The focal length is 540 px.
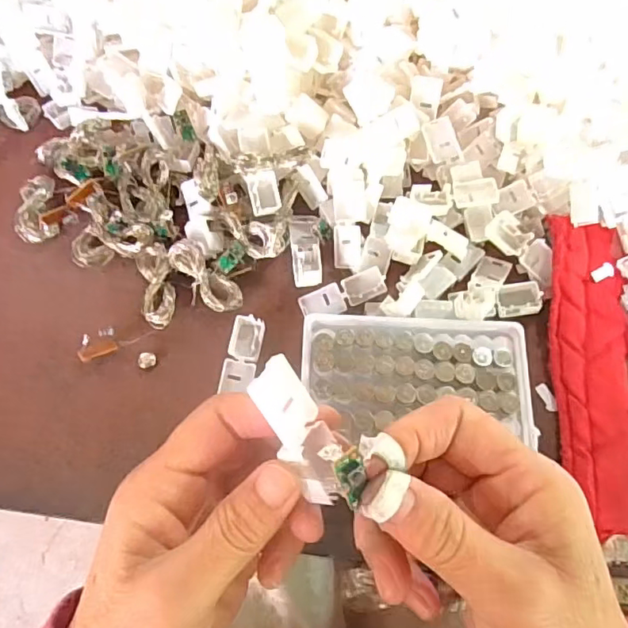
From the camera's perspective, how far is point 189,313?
0.35 meters

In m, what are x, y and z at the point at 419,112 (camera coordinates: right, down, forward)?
(0.070, -0.135, 0.363)

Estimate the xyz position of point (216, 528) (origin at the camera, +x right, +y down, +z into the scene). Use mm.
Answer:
(-33, 73, 183)

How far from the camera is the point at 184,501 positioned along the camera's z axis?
197mm

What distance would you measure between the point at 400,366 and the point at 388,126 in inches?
6.33

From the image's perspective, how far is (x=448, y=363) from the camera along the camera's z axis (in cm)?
31.3

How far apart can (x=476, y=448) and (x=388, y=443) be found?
0.106ft

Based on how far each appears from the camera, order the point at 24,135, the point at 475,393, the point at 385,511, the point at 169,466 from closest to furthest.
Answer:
the point at 385,511 → the point at 169,466 → the point at 475,393 → the point at 24,135

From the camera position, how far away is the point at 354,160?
36.3cm

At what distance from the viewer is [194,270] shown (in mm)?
344

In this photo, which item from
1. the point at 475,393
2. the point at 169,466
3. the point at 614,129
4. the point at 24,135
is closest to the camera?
the point at 169,466

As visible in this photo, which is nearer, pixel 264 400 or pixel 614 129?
pixel 264 400

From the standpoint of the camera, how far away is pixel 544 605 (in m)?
0.17

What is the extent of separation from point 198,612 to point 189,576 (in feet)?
0.04

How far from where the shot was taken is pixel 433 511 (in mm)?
174

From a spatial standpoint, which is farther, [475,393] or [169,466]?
[475,393]

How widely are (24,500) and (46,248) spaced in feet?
0.54

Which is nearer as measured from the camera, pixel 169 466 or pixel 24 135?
pixel 169 466

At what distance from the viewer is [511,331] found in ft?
1.05

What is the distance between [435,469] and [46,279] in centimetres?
28.7

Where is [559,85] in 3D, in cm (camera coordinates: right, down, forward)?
(16.0, -14.9, 35.3)

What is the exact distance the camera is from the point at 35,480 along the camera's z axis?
0.31m

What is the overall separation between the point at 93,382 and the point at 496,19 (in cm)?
34.9
